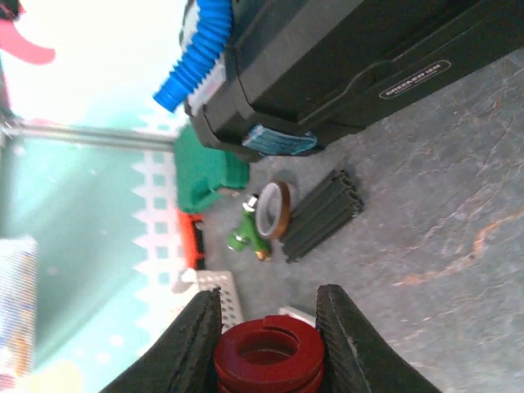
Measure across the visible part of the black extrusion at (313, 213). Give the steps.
True size ≈ 6.0 cm
Edges: (303, 200), (331, 235)
Size in the image = √((331 - 303)² + (235 - 200)²) = 45 px
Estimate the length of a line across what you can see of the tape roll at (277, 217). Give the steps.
True size ≈ 8.8 cm
Edges: (273, 182), (273, 238)
Size in the image = 238 - 182 = 56 px
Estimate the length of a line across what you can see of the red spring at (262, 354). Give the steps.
True size ≈ 2.7 cm
Edges: (214, 354), (323, 354)
Size in the image = 323 - 214 = 109 px
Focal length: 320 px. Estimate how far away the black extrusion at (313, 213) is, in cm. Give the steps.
Depth = focal length × true size / size in the image = 320 × 6.0 / 45 = 42.7 cm
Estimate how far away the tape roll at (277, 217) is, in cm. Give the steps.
Depth = focal length × true size / size in the image = 320 × 8.8 / 56 = 50.3 cm
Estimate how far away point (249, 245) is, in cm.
58.3
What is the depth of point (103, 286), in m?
0.670
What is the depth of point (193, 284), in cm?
65.4
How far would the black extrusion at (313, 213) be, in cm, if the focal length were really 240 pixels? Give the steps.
Depth = focal length × true size / size in the image = 240 × 6.0 / 45 = 32.0 cm
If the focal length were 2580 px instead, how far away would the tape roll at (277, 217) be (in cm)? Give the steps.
Depth = focal length × true size / size in the image = 2580 × 8.8 / 56 = 405.4 cm
